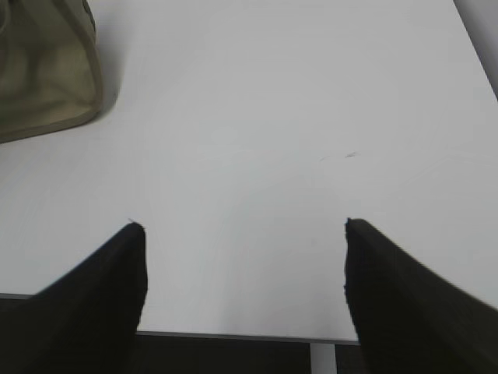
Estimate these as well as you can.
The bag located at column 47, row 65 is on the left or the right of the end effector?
Left.

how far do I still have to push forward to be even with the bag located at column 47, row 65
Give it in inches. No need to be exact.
Around 13 inches.

